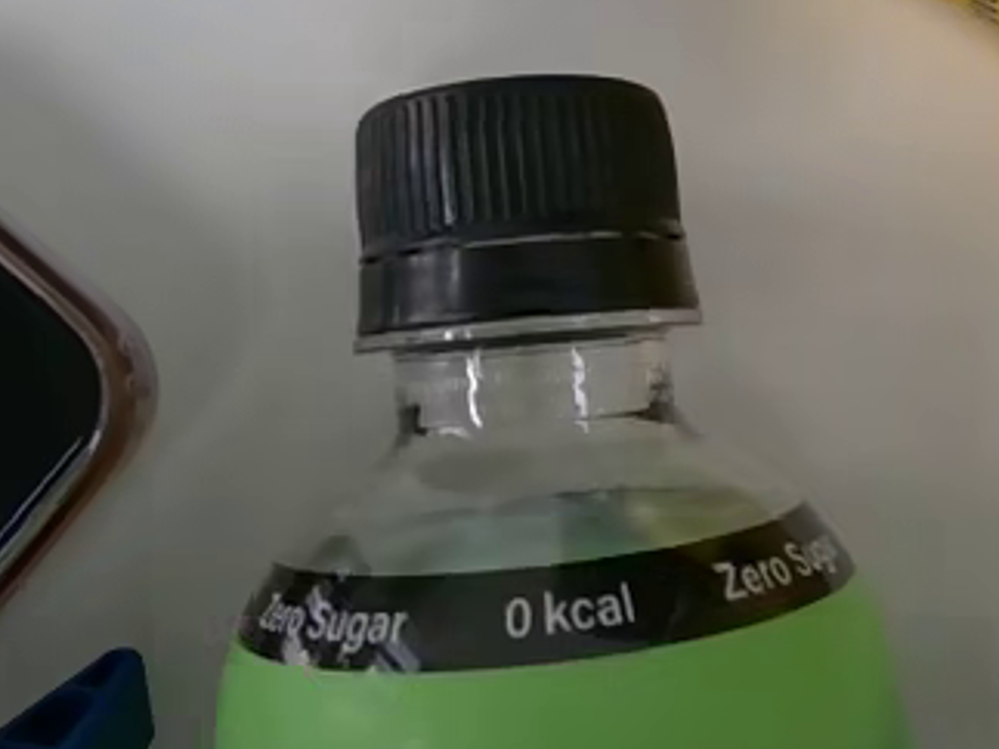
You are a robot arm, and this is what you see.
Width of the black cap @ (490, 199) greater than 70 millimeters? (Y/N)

N

